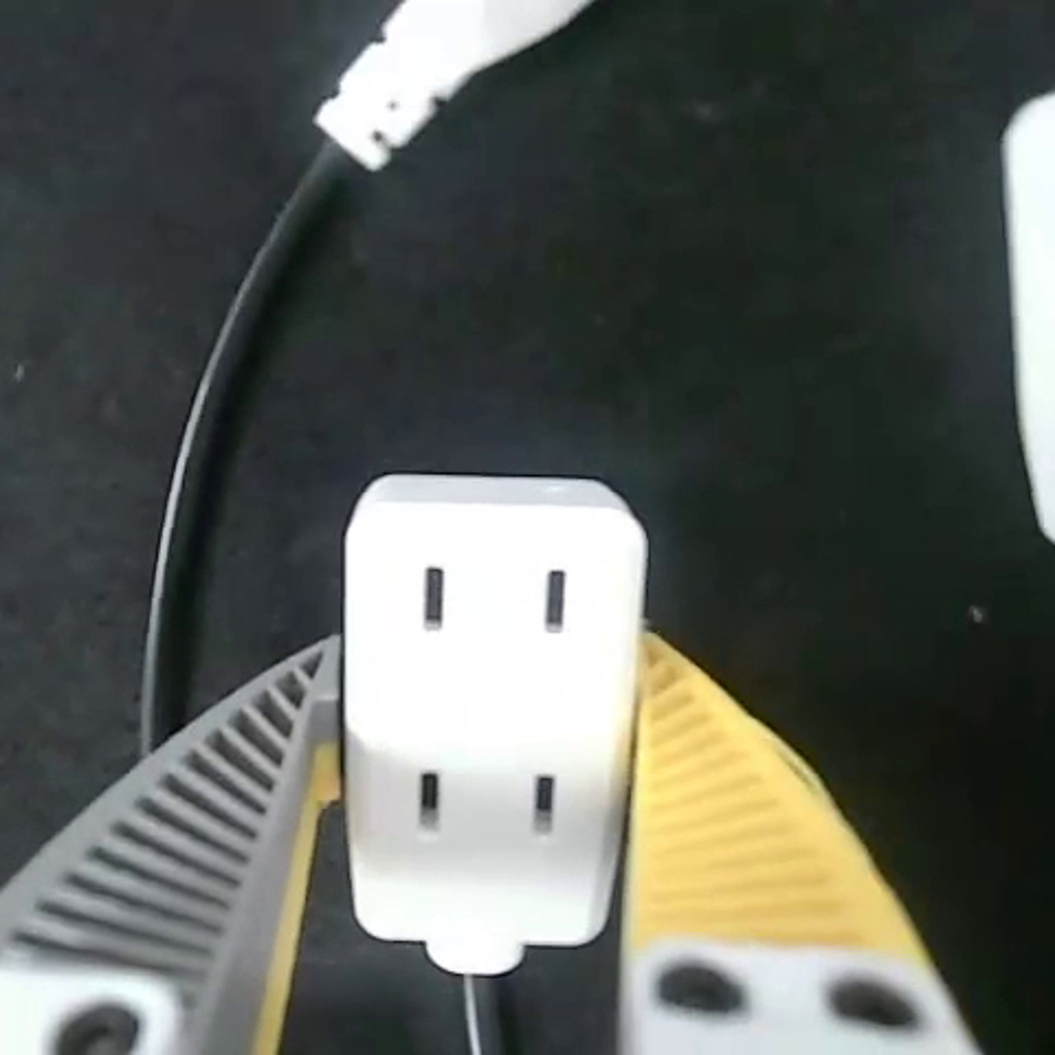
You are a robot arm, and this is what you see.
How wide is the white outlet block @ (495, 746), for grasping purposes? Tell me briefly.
Somewhere near 32 mm.

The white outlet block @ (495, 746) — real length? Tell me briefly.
Best guess, 57 mm.

